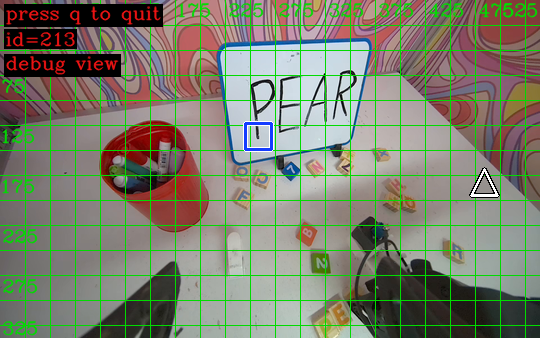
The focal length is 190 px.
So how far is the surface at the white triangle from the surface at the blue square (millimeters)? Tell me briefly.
Looks like 595mm.

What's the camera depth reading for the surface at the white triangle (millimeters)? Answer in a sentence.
It's about 488mm away.

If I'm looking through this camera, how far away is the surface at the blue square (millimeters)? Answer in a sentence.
The surface at the blue square sits about 391mm away.

